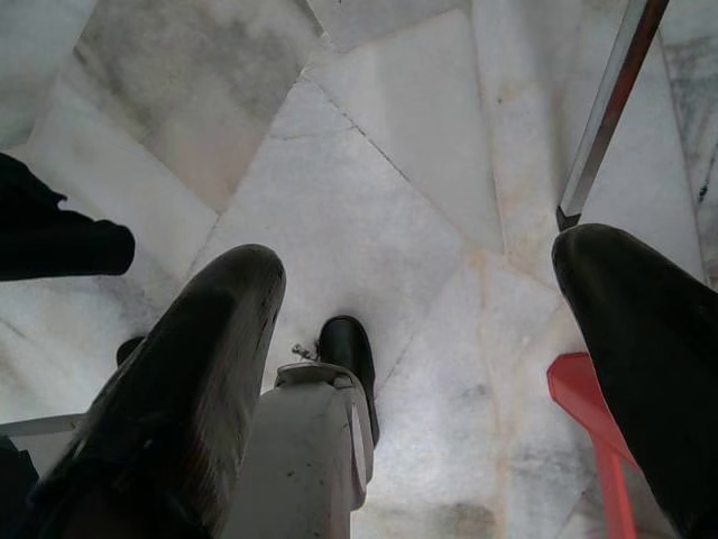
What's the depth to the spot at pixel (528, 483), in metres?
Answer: The depth is 0.627 metres.
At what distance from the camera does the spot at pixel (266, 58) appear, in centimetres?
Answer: Somewhere near 62.5 centimetres.
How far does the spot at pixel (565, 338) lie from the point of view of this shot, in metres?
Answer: Around 0.616 metres.
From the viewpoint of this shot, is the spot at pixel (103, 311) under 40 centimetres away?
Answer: no
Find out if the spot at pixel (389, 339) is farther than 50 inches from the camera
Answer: no
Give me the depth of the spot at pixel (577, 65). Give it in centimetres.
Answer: 60.4 centimetres from the camera.
